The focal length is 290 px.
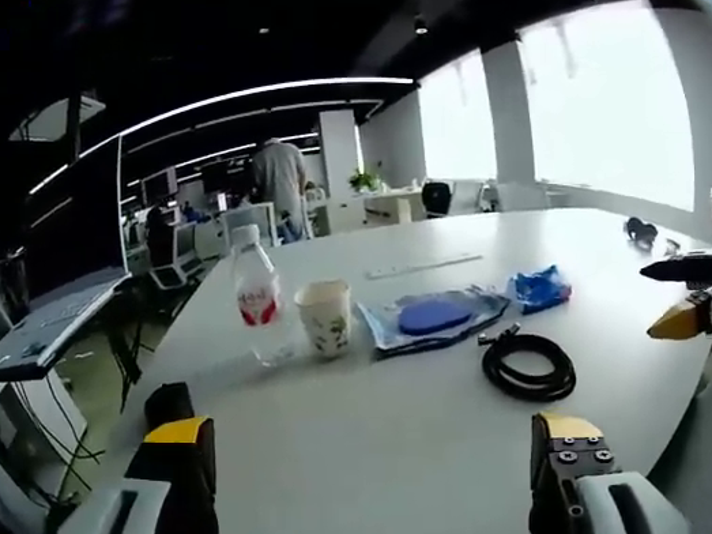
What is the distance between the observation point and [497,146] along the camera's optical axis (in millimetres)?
2889

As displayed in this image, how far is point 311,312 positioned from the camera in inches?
12.69

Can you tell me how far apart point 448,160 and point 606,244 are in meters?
3.579

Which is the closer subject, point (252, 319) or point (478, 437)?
point (478, 437)

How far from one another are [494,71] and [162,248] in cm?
399.8

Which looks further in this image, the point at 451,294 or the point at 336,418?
the point at 451,294

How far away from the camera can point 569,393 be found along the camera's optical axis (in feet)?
0.705

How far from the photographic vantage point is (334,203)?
130.15 inches

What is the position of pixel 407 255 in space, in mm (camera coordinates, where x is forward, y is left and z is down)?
(743, -134, -31)

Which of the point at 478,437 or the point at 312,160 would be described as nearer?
the point at 478,437

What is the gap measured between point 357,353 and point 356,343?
0.076ft

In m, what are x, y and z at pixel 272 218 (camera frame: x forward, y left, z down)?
(2.293, 0.682, -0.407)

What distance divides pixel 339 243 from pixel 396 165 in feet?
16.058

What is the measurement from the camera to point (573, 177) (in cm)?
199.8

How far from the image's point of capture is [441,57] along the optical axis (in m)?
3.209

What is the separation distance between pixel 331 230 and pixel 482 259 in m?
2.799

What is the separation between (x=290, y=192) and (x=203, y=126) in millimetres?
3327

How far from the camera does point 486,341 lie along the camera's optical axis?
32.1 centimetres

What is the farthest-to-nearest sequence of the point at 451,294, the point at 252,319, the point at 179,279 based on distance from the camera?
the point at 179,279 > the point at 451,294 > the point at 252,319

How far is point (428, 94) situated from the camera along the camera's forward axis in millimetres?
3939

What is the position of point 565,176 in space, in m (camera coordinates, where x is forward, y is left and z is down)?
(2.092, -1.944, -0.918)

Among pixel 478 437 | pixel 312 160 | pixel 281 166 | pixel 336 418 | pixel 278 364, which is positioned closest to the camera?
pixel 478 437

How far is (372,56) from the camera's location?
3320mm
